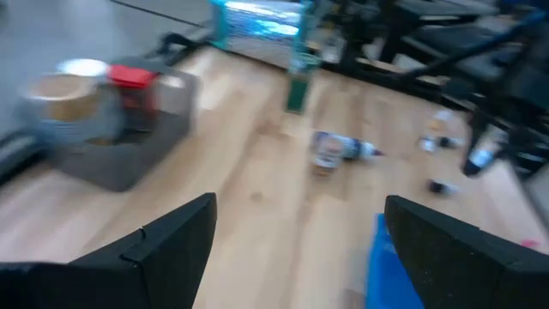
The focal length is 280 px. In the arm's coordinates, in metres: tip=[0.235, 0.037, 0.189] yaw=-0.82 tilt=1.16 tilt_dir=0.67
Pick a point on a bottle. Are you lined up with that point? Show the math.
Bottle: at (358, 150)
Going straight down, the gripper lands: below the image
Error right in the image ≈ 0.141 m
Error up in the image ≈ 0.236 m
Image right, in the arm's axes = (cos(yaw), sin(yaw)) = (cos(-0.82), sin(-0.82)) = (0.682, -0.731)
Image up, in the arm's axes = (-sin(yaw), cos(yaw)) = (0.731, 0.682)
Move = error right * image right + error up * image up = 0.141 * (0.682, -0.731) + 0.236 * (0.731, 0.682) = (0.269, 0.058) m
Target = tip + move = (0.235, 0.037) + (0.269, 0.058) = (0.504, 0.095) m
Distance to move = sqrt(0.269^2 + 0.058^2) = 0.275 m
Lined up (within 0.02 m)? 0.275 >= 0.02, so no
